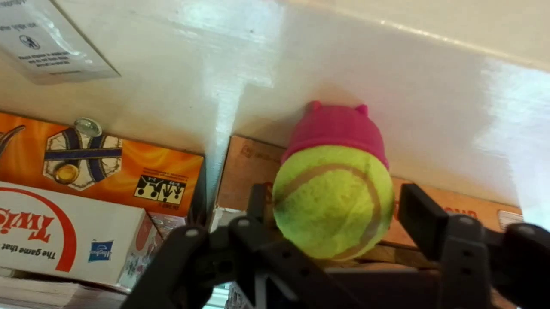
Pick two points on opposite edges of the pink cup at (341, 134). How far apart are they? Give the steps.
Actual size ≈ 5.0 cm
Opposite edges: (292, 131), (382, 137)
Size in pixels = √((382 − 292)² + (137 − 131)²) = 90 px
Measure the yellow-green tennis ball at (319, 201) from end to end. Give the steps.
Actual size ≈ 6.1 cm
Opposite edges: (273, 198), (393, 206)
Size in pixels = √((393 − 273)² + (206 − 198)²) = 120 px
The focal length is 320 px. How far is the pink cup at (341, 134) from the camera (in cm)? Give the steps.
Distance from the camera = focal length × actual size / size in pixels = 320 × 5.0 / 90 = 17.8 cm
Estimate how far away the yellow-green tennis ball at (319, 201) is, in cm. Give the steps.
Distance from the camera = focal length × actual size / size in pixels = 320 × 6.1 / 120 = 16.3 cm
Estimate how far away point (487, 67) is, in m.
0.146
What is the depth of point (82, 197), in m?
0.210
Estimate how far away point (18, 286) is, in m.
0.180
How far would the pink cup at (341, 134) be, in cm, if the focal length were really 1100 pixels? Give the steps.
Distance from the camera = focal length × actual size / size in pixels = 1100 × 5.0 / 90 = 61.1 cm
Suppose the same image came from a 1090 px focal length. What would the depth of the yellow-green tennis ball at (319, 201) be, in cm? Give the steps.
Distance from the camera = focal length × actual size / size in pixels = 1090 × 6.1 / 120 = 55.4 cm
